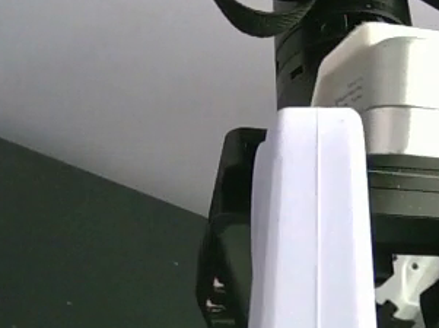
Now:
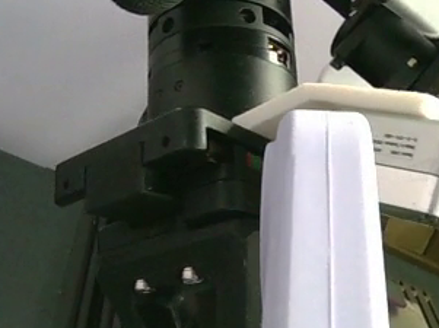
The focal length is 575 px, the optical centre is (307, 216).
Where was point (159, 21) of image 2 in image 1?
moved
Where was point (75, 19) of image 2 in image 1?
[249, 90]
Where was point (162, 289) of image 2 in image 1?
moved
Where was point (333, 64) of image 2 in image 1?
out of view
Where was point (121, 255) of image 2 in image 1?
moved
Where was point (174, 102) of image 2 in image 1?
moved
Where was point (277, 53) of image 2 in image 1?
hidden
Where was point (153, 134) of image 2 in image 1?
moved
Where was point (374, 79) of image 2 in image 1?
out of view
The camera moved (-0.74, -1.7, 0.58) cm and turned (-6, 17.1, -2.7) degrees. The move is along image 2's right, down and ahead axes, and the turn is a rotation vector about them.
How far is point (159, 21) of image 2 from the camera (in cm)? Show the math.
In image 1: it moved, so can't triangulate
Depth by eye: about 20.9 cm
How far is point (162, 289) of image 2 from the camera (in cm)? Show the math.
In image 1: it moved, so can't triangulate
Depth by eye: about 18.3 cm
